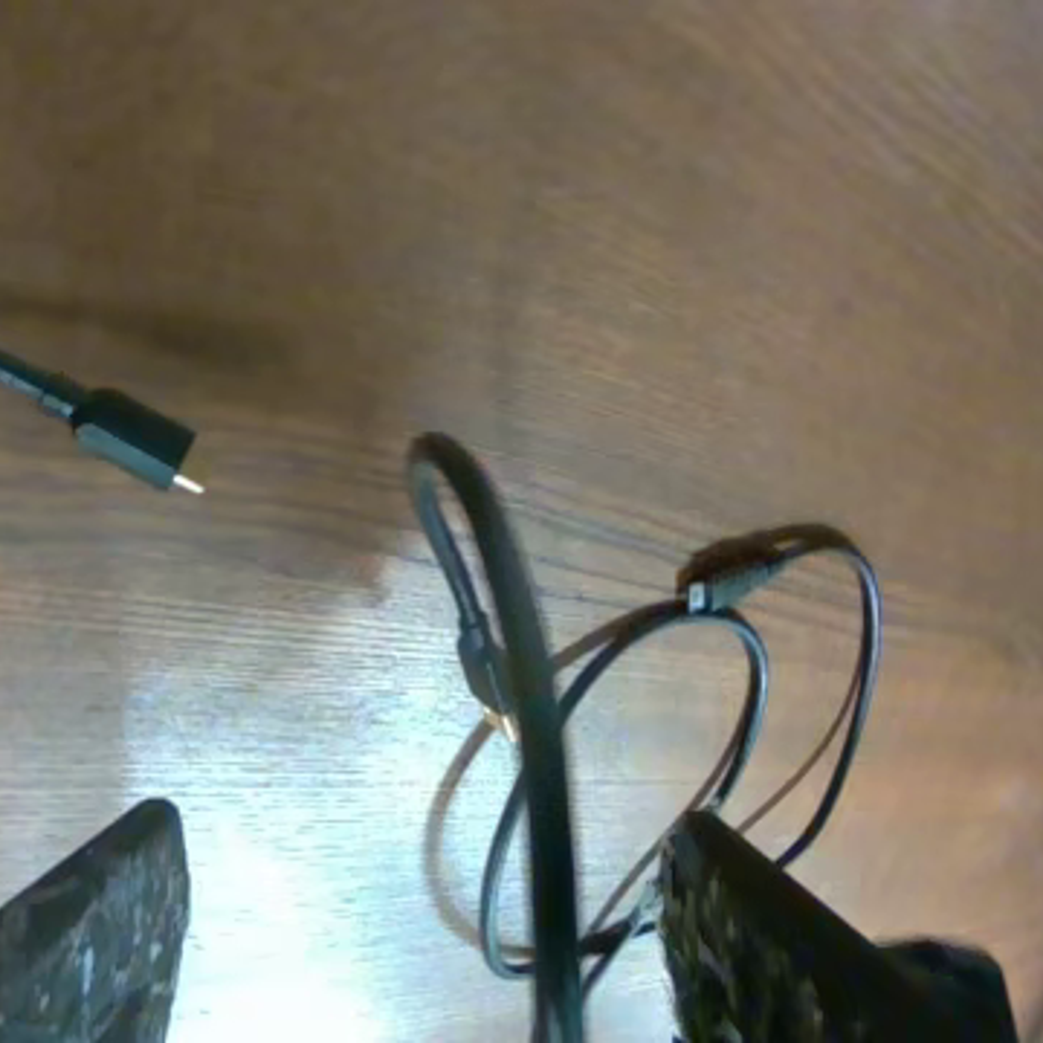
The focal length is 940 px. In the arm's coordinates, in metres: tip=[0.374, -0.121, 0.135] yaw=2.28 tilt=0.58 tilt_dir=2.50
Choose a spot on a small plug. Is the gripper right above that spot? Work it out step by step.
Small plug: pixel (131, 436)
Going straight down, the gripper lands at: (95, 485)
Gap right in the image ≈ 0.005 m
Gap up in the image ≈ 0.015 m
Image right, in the arm's axes = (cos(yaw), sin(yaw)) = (cos(2.28), sin(2.28)) = (-0.651, 0.759)
Image up, in the arm's axes = (-sin(yaw), cos(yaw)) = (-0.759, -0.651)
Move = gap right × image right + gap up × image up = 0.005 × (-0.651, 0.759) + 0.015 × (-0.759, -0.651) = (-0.015, -0.006) m
Goal = tip + move = (0.374, -0.121) + (-0.015, -0.006) = (0.359, -0.127) m
Length of the move = √((-0.015)² + (-0.006)²) = 0.016 m
Lined up (within 0.02 m)? 0.016 < 0.02, so yes
